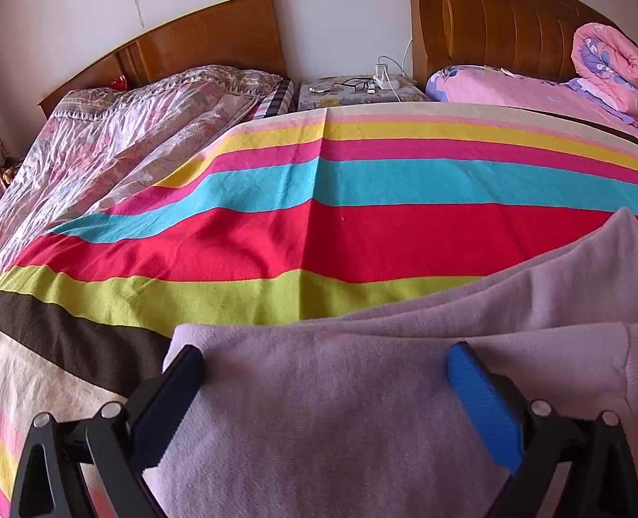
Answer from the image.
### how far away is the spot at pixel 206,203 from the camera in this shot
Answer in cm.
22.6 cm

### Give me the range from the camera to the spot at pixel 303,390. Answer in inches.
3.7 in

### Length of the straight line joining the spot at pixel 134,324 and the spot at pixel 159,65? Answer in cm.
146.1 cm

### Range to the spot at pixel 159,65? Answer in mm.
1028 mm

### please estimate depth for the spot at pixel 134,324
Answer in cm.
15.1 cm

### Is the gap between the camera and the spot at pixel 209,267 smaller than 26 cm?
yes

